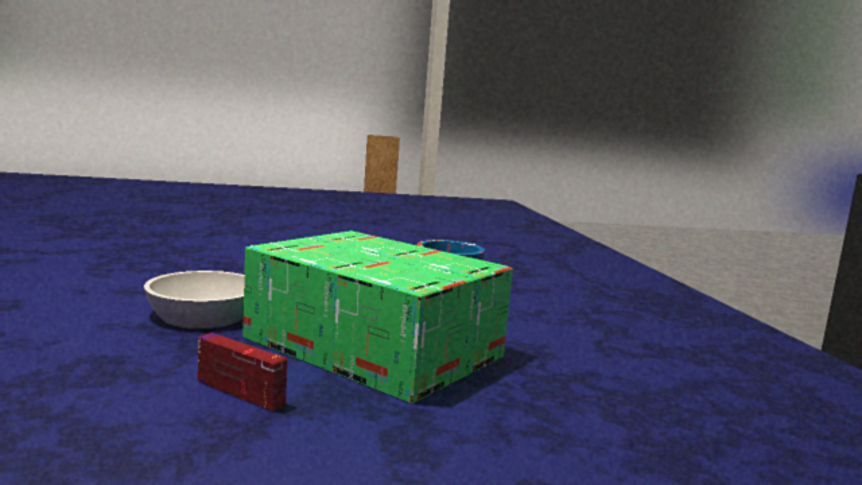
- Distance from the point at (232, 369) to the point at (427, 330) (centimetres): 10.2
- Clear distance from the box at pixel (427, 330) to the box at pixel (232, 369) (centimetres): 4.7
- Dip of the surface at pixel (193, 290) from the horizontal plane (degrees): 61
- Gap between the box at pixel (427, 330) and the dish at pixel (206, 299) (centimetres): 1.5
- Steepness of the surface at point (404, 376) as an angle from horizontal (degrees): 90
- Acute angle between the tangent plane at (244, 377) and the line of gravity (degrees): 0
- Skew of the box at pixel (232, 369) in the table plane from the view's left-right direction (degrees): 31
